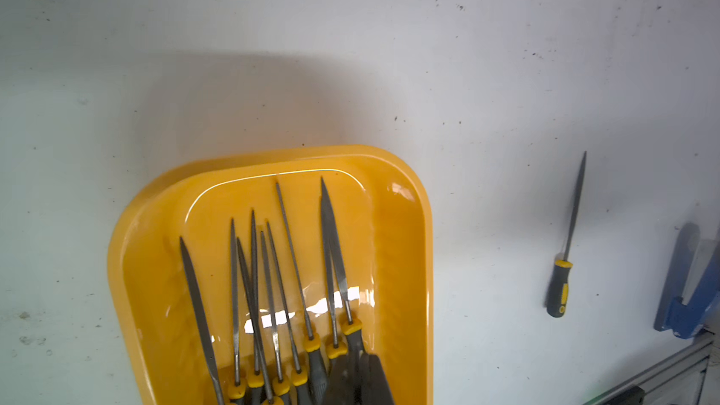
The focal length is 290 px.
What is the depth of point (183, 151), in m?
0.183
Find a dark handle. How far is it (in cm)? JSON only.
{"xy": [558, 284], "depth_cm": 32.8}
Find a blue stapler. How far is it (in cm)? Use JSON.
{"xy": [695, 288], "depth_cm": 40.9}
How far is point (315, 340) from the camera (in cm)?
22.5
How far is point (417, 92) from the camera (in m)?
0.230
